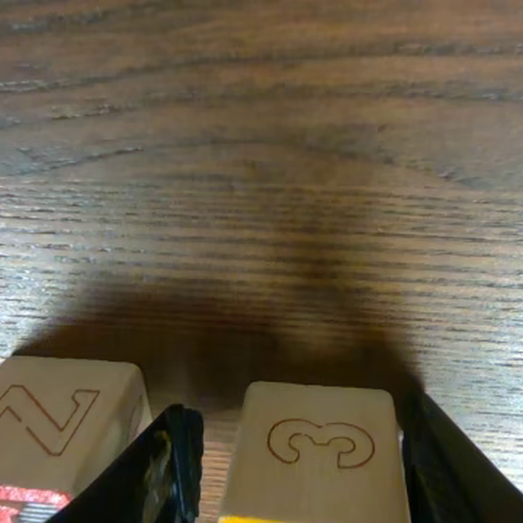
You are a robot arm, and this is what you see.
side shift to align with the cube at pixel (x=318, y=465) (millimetres; positive means right)	7
